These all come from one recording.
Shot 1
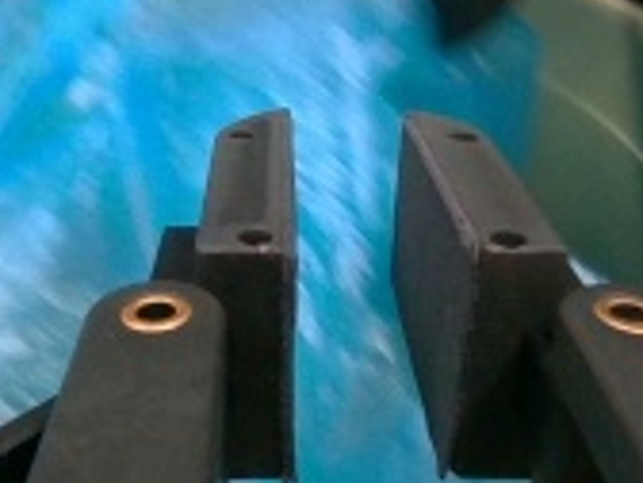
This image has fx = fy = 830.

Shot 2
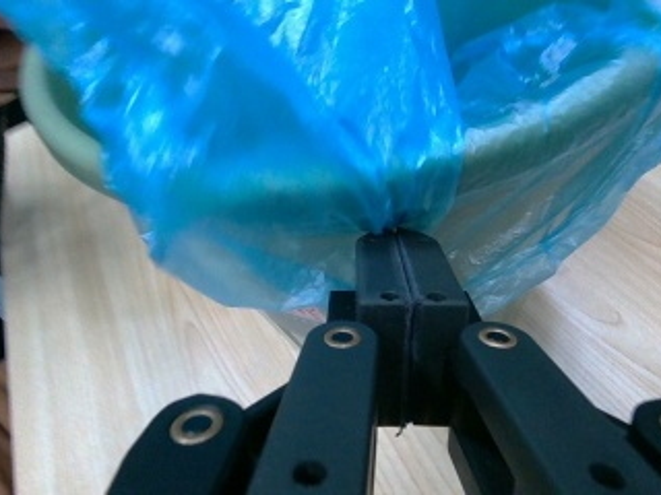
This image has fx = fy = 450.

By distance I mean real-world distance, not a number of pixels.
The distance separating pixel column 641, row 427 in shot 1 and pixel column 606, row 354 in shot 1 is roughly 0.3 inches.
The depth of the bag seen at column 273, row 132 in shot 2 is 3.8 inches.
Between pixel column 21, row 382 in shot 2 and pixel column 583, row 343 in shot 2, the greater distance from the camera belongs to pixel column 21, row 382 in shot 2.
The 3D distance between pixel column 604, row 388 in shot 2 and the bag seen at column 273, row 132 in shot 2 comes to 9.1 inches.
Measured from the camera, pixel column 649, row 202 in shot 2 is 11.5 inches away.
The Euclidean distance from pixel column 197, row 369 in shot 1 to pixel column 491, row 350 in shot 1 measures 1.2 inches.
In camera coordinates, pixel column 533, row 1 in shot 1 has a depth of 9.6 inches.
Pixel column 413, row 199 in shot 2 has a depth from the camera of 3.9 inches.
